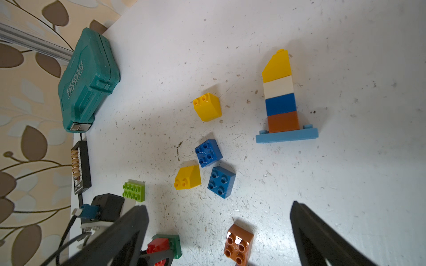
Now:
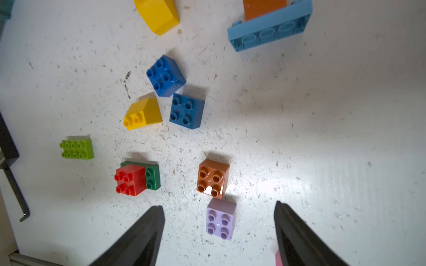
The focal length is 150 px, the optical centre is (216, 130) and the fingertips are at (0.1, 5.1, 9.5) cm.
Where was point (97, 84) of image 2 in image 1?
[157, 145]
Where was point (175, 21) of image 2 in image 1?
[218, 115]
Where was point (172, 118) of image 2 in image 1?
[210, 187]
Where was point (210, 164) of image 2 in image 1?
[237, 230]
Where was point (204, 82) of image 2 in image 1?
[236, 160]
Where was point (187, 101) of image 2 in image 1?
[222, 176]
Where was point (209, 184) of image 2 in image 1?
[234, 251]
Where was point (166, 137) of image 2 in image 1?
[203, 197]
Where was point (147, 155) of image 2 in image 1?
[185, 208]
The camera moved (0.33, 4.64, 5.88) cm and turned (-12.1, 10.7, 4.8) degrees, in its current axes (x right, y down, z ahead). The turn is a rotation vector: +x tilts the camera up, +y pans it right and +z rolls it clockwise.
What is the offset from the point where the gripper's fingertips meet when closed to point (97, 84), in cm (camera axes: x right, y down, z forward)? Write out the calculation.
In image 1: (157, 145)
Lens distortion: small, but non-square pixels can throw off triangulation
Depth ≈ 23.2 cm
Right of the camera ≈ -18.6 cm
Down from the camera ≈ -6.7 cm
From the fingertips = (right, down, depth) - fingertips = (-18.6, -6.7, 23.2) - (0.1, 5.1, 9.5) = (-18.7, -11.8, 13.7) cm
Would closing now pinch that exact spot? no
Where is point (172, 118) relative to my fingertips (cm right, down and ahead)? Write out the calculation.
In image 1: (210, 187)
Lens distortion: small, but non-square pixels can throw off triangulation
Depth ≈ 17.4 cm
Right of the camera = (x - centre x) * depth / focal length = (172 - 216) * 17.4 / 150 = -5.1 cm
Down from the camera = (y - centre y) * depth / focal length = (118 - 130) * 17.4 / 150 = -1.4 cm
From the fingertips = (right, down, depth) - fingertips = (-5.1, -1.4, 17.4) - (0.1, 5.1, 9.5) = (-5.2, -6.5, 7.9) cm
Would closing now pinch that exact spot? no
